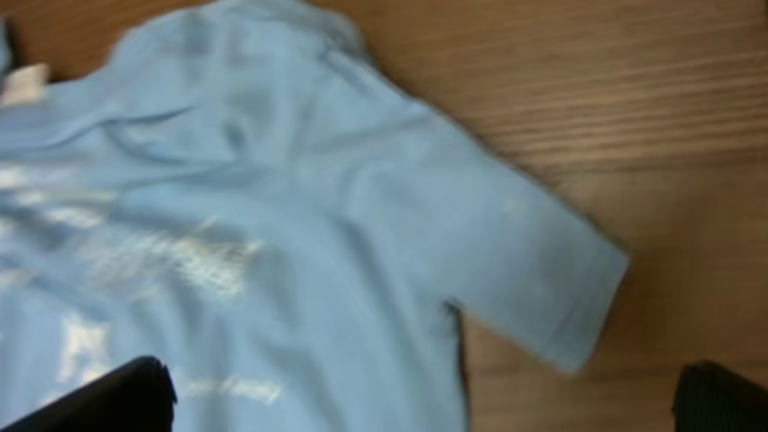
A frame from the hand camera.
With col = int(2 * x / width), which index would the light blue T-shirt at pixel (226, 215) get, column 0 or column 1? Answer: column 0
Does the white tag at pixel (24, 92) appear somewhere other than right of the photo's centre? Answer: yes
